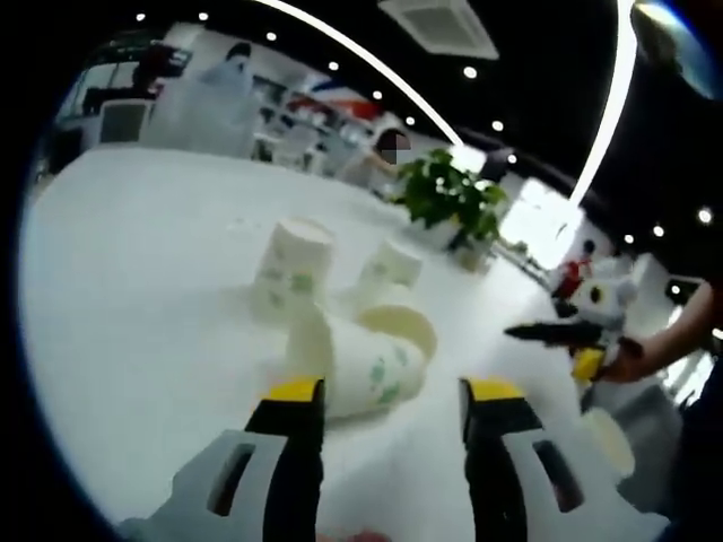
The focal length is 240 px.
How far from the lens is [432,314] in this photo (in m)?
0.36

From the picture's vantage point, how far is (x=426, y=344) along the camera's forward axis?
0.602ft

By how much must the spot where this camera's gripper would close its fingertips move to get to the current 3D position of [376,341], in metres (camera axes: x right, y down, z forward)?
(-0.004, -0.014, 0.012)

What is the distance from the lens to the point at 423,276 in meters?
0.49

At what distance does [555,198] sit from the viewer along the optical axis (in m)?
4.15

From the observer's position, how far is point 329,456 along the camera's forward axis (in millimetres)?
118

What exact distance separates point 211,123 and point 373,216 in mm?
714

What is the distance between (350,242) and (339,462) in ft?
1.28

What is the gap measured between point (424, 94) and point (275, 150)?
3713mm

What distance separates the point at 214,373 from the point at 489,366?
0.32 metres

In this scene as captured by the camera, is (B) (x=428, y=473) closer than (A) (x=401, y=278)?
Yes

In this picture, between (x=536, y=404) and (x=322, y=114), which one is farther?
(x=322, y=114)

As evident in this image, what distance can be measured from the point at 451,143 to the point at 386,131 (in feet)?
15.78

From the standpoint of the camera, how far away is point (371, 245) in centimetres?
50.1

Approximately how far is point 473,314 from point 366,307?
1.051 feet

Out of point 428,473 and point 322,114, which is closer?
point 428,473

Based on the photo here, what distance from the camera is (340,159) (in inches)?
68.52

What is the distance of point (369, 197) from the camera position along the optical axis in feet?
3.67

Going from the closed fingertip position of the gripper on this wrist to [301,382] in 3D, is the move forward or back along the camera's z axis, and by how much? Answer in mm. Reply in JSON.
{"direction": "back", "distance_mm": 29}

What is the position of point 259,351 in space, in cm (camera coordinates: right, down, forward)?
(-9.9, 5.7, 16.1)

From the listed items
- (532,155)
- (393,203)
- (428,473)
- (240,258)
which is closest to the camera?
(428,473)

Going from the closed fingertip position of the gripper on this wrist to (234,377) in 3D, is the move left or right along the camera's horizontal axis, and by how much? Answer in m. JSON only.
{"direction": "left", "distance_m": 0.102}

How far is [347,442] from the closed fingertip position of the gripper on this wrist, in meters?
0.07

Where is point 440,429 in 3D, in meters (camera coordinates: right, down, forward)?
(0.045, 0.130, 0.174)

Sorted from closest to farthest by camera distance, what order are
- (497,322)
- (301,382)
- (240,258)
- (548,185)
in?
(301,382) → (240,258) → (497,322) → (548,185)

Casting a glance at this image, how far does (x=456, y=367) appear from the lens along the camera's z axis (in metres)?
0.27

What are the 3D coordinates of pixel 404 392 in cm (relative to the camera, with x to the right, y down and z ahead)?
(1.1, 7.3, 14.3)
